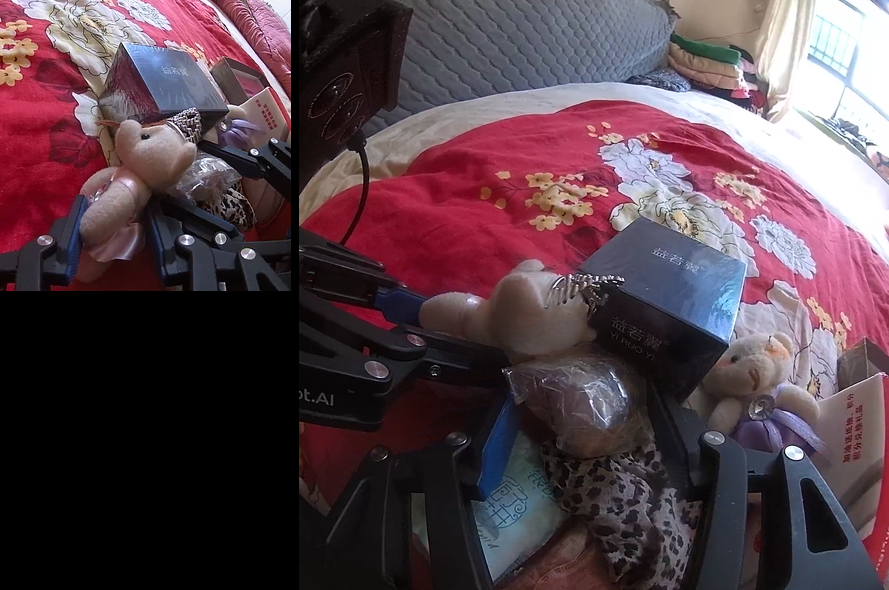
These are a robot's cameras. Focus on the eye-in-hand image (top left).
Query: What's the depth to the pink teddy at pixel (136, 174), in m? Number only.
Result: 0.104
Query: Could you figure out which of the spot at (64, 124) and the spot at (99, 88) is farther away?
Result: spot at (99, 88)
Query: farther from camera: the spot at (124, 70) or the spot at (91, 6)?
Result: spot at (91, 6)
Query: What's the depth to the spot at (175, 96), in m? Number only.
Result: 0.136
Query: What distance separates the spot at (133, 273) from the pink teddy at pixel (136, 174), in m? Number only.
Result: 0.076
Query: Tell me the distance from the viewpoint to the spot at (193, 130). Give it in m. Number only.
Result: 0.119
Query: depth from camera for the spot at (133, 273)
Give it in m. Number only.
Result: 0.125
